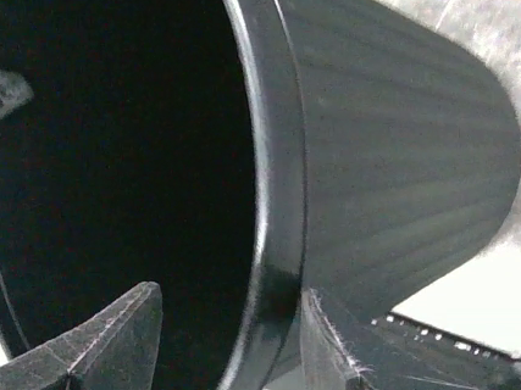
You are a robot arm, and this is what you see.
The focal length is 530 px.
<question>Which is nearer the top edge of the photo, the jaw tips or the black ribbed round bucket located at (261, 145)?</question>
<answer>The black ribbed round bucket located at (261, 145)</answer>
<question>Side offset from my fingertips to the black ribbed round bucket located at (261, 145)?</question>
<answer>Right: 0.8 cm</answer>
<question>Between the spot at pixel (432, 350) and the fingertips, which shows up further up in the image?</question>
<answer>The fingertips</answer>
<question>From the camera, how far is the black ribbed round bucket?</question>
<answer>14.1 cm</answer>
